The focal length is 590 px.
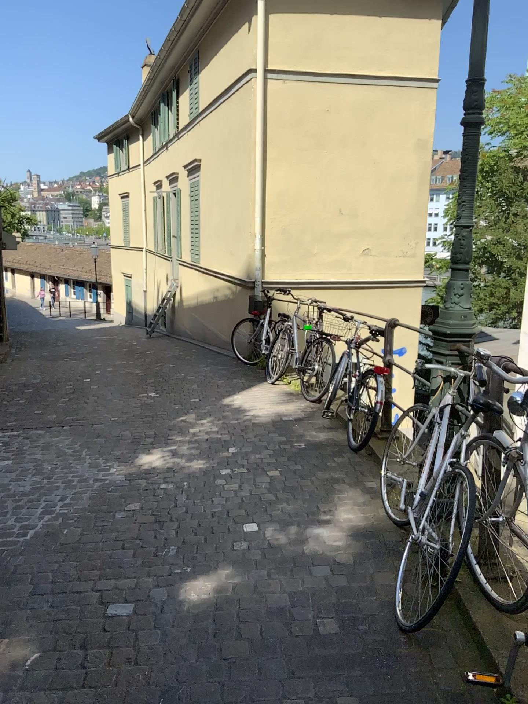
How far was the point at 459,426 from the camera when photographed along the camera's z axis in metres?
2.73

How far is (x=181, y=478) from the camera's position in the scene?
3.99m

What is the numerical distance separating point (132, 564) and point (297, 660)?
1043 millimetres

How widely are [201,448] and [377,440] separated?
4.66ft

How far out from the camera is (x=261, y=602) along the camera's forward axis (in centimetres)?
248

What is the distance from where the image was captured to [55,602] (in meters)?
2.52

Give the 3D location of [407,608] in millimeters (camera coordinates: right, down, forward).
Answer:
(566, 1028, 2350)

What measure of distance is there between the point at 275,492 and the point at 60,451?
76.2 inches

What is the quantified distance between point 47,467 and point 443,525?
9.86 feet

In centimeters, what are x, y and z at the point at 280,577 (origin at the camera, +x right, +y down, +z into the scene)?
(7, 103, 267)

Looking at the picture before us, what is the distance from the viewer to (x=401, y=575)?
246cm

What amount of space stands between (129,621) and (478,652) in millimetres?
1340

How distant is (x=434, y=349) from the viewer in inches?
125

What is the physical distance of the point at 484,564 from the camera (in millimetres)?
2600

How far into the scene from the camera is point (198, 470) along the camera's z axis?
416 centimetres

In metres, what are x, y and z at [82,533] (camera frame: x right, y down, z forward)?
(-0.98, 0.99, 3.18)

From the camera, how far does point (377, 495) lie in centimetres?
368
